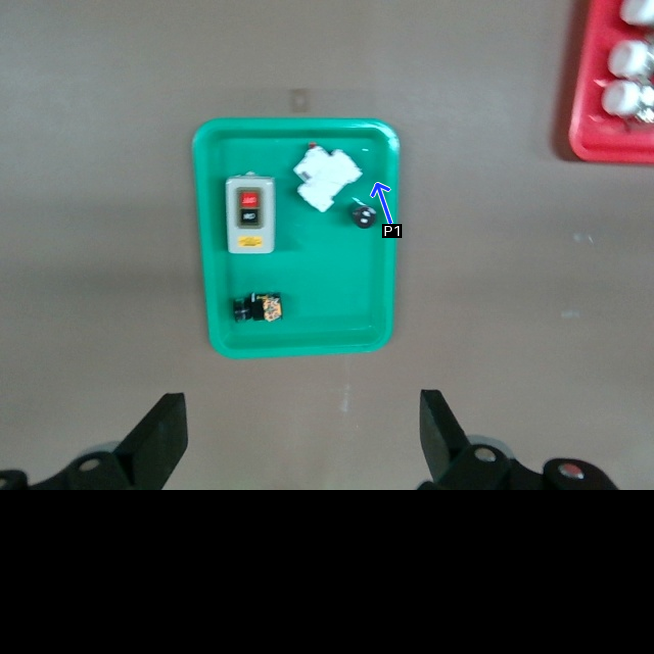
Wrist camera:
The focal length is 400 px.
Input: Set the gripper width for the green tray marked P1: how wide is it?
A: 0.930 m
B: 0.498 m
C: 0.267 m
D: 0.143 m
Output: C
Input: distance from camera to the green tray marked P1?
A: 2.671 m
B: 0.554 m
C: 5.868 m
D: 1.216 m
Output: B
